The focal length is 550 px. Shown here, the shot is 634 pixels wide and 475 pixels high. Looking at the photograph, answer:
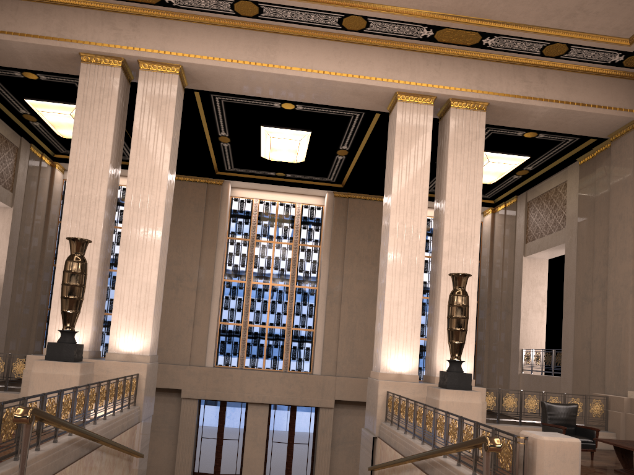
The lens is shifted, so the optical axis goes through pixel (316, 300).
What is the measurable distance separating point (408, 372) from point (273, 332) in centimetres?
775

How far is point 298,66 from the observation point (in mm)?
9970

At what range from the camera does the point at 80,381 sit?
781 centimetres

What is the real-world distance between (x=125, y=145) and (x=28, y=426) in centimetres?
1204

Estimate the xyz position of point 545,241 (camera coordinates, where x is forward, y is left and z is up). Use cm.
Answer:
(1424, -596, 153)

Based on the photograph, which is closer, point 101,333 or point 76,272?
point 76,272

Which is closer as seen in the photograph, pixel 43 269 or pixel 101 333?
pixel 101 333

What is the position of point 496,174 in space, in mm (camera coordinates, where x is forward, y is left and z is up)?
(14139, -4662, 3268)

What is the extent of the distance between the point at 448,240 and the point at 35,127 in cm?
1083

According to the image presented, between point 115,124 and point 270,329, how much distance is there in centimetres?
858

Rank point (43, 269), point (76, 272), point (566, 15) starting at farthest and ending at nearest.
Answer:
point (43, 269) > point (566, 15) > point (76, 272)

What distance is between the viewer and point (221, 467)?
16.0 m

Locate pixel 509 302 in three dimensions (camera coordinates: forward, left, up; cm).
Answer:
(1589, -560, -8)

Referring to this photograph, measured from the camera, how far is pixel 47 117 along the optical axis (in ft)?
41.5

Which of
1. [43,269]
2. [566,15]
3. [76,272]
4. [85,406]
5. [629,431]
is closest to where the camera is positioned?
[85,406]

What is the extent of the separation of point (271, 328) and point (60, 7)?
1004 centimetres

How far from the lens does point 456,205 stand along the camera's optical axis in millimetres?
10218

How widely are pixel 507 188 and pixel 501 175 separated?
175 centimetres

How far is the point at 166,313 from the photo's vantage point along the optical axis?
16.1 meters

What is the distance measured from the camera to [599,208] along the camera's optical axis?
11.9 m

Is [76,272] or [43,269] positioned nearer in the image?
[76,272]

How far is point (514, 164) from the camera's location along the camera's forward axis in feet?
44.0

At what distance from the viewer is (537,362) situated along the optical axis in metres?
14.3
